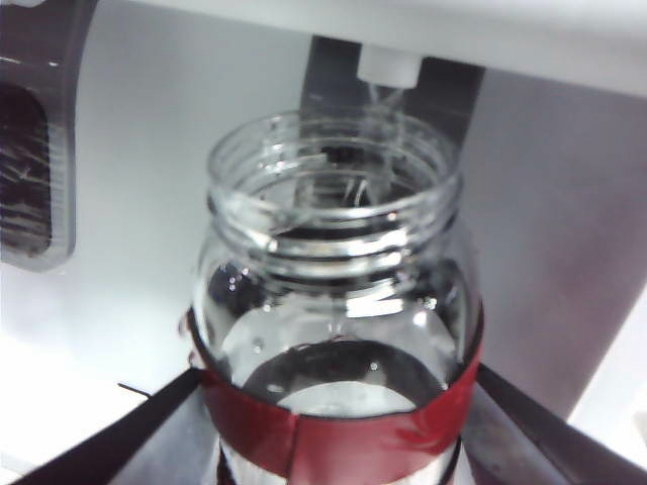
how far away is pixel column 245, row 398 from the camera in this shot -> 7.6cm.
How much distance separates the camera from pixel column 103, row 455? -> 7.4cm.
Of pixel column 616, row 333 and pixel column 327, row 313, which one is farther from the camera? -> Pixel column 616, row 333.
